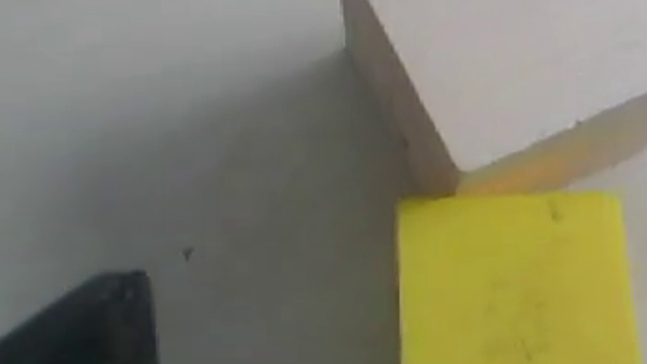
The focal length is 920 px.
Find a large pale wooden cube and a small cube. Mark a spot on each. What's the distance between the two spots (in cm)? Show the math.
Large pale wooden cube: pixel (529, 36), depth ~ 24.0 cm
Small cube: pixel (518, 323), depth ~ 22.9 cm
Difference across the image ~ 7.2 cm
Depth difference = 24.0 - 22.9 = 1.1 cm
Straight-line distance = sqrt(difference across the image**2 + depth difference**2) = sqrt(7.2**2 + 1.1**2) = 7.3 cm
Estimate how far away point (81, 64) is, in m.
0.310
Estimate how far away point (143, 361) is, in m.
0.114
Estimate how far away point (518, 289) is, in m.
0.233
